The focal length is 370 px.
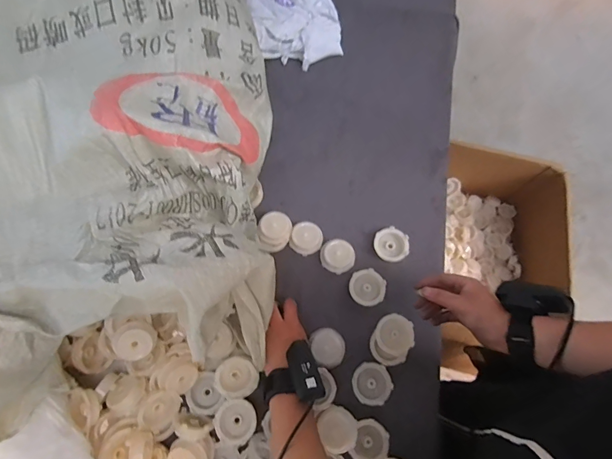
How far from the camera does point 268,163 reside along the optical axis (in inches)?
24.75

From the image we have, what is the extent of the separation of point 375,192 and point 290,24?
378mm

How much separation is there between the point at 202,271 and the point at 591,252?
1496mm

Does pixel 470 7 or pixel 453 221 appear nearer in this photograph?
pixel 453 221

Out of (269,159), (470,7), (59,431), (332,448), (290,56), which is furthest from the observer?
(470,7)

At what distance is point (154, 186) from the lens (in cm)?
44.6

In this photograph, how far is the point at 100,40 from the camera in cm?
49.6

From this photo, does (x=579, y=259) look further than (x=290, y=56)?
Yes

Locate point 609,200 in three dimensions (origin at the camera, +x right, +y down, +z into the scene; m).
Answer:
(1.152, -0.109, 1.397)

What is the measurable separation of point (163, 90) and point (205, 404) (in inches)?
16.41

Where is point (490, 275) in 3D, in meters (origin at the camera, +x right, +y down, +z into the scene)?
(0.556, 0.140, 1.105)

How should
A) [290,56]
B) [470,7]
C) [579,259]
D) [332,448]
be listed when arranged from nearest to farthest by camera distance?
[332,448]
[290,56]
[579,259]
[470,7]

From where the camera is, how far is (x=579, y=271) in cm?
127.3

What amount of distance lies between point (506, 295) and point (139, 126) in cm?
45.6

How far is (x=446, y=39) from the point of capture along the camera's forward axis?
74.5 cm

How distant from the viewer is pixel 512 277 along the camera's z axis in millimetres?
1126

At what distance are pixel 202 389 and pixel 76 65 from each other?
1.560ft

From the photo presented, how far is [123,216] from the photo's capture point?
42.8cm

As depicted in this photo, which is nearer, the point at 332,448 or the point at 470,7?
the point at 332,448

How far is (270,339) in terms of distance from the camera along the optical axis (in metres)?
0.500

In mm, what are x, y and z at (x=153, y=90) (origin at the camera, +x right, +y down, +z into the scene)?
(-180, -164, 440)

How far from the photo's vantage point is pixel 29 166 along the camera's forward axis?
468 mm

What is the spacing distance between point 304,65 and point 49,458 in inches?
27.82
